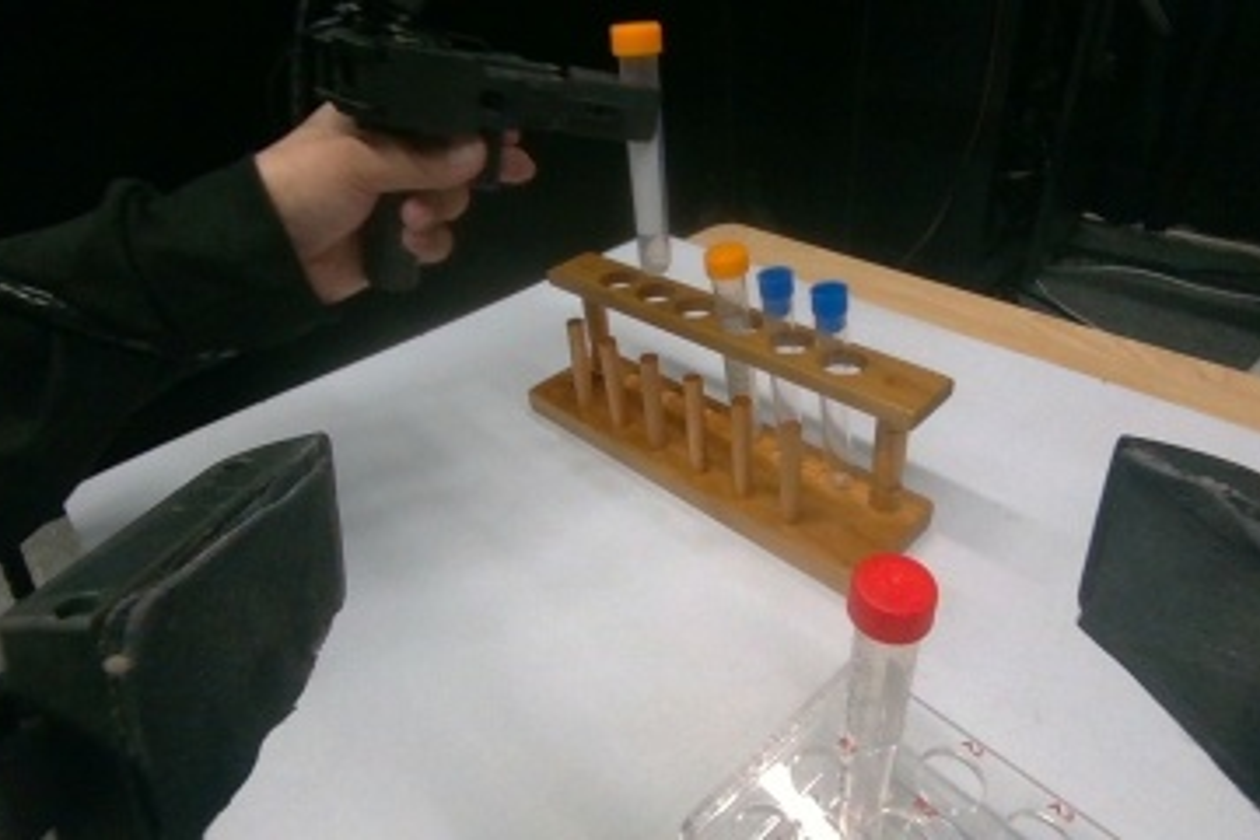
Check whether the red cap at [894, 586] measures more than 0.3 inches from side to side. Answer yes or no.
yes
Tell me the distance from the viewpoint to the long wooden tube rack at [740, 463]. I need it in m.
0.369 meters
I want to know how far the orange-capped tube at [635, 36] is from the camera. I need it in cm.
32.3 centimeters
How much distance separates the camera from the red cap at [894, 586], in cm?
18.5 centimeters
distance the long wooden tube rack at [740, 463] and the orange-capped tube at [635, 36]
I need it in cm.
19.7 centimeters
